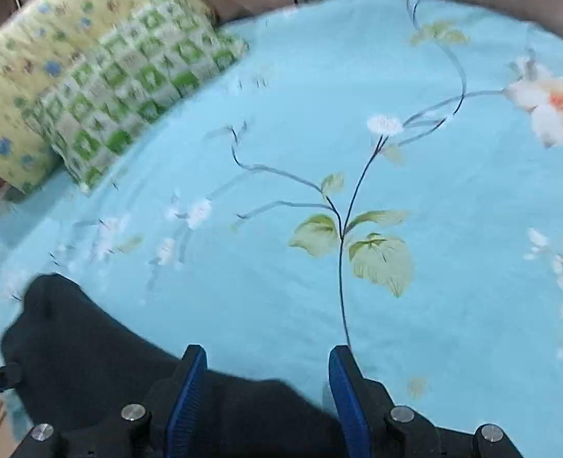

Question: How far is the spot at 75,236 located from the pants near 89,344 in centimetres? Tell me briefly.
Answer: Roughly 20.9 centimetres in a straight line.

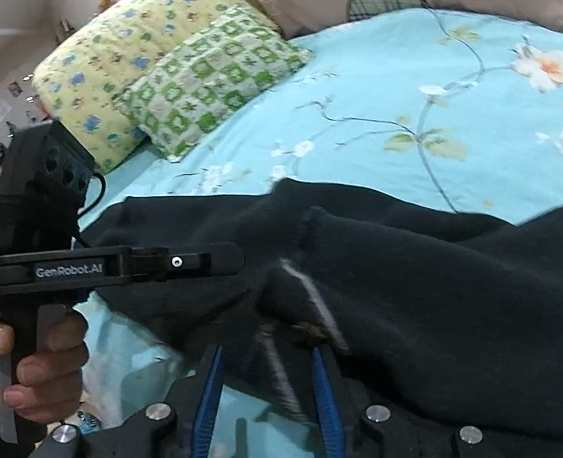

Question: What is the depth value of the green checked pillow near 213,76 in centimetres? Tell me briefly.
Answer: 53.1 centimetres.

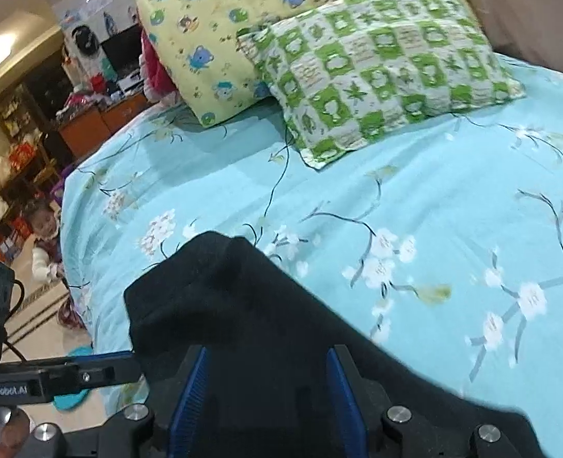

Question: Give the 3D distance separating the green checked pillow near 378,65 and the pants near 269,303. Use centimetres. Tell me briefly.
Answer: Close to 31.2 centimetres.

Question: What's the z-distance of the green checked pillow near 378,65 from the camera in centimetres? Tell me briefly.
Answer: Looks like 34.0 centimetres.

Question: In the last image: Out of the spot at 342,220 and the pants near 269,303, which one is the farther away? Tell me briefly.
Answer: I'd go with the spot at 342,220.

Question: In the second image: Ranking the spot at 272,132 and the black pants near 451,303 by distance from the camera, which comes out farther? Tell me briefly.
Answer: The spot at 272,132 is the farther one.

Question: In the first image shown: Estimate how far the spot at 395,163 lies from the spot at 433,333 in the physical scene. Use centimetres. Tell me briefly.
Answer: About 12.1 centimetres apart.

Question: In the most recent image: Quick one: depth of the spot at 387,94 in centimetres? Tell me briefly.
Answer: It's 34.5 centimetres away.

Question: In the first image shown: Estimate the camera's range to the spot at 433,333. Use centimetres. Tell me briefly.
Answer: 13.7 centimetres from the camera.

